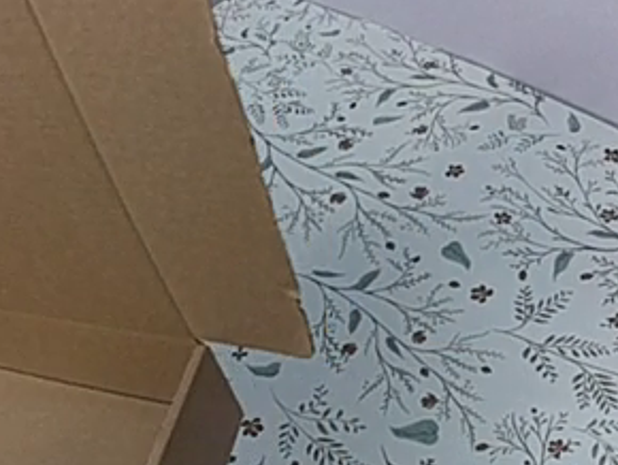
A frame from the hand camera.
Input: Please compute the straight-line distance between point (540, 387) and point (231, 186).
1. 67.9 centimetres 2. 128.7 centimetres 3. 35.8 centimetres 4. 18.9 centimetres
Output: 3
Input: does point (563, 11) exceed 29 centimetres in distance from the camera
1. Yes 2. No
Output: 1
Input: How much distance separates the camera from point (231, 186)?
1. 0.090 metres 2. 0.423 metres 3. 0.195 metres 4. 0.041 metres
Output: 3
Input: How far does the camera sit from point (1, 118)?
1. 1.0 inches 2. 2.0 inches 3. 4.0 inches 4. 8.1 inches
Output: 4
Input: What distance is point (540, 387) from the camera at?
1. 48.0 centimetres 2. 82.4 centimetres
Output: 1
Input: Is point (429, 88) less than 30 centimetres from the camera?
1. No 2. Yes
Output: 1
